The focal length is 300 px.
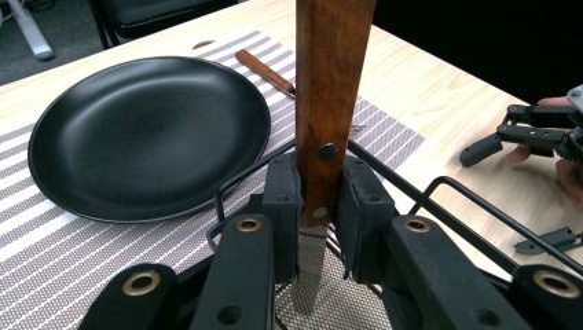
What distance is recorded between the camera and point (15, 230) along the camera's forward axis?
0.768 ft

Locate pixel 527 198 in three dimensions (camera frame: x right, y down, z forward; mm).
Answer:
(234, 33, 294)

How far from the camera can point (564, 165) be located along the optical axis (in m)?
0.29

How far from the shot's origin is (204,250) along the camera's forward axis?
0.24 metres

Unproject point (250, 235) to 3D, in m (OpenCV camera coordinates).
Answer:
(-0.009, 0.016, 0.067)

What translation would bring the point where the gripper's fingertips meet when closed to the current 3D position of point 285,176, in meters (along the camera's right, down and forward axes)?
(-0.011, -0.004, -0.023)

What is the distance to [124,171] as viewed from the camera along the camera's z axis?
0.27 metres

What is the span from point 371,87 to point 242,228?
0.35 m

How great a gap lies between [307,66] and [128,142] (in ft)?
0.89

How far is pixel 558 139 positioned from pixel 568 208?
8.5 cm

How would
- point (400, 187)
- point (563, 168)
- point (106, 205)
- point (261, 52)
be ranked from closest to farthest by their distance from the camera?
point (400, 187) → point (106, 205) → point (563, 168) → point (261, 52)

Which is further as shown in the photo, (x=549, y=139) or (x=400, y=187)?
(x=549, y=139)

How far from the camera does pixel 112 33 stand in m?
0.89

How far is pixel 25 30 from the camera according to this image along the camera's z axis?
1.43m

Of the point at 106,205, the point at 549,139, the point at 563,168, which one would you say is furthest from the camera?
the point at 563,168

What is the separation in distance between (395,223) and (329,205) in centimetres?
3.3

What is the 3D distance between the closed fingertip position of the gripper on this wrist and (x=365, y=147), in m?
0.22

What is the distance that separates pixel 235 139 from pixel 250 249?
0.24 metres

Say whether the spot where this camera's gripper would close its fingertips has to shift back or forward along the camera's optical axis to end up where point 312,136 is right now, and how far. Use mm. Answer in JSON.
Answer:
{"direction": "back", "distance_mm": 32}

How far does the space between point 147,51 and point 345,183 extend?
399mm

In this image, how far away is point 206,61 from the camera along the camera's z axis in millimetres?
339

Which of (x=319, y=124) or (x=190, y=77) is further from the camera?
(x=190, y=77)

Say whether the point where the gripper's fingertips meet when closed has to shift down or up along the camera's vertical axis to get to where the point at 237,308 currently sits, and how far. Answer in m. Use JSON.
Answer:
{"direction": "down", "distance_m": 0.016}

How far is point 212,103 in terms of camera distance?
324 millimetres

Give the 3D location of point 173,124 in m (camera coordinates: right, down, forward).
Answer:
(-0.121, -0.042, 0.305)

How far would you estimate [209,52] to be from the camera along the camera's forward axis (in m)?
0.40

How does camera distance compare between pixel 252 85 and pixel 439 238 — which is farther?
pixel 252 85
